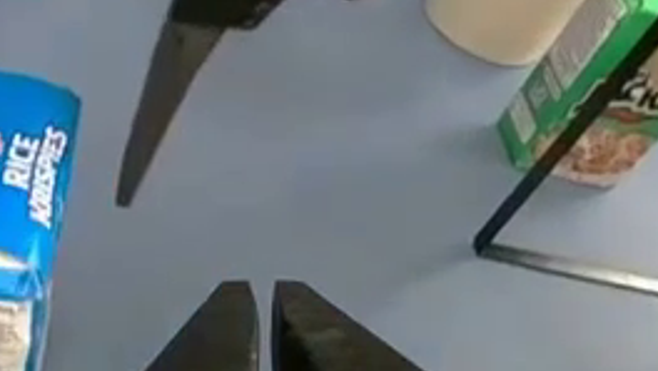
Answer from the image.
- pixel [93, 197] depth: 375 mm
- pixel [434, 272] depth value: 430 mm
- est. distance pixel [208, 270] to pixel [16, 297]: 183 mm
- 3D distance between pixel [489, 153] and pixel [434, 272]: 122 mm
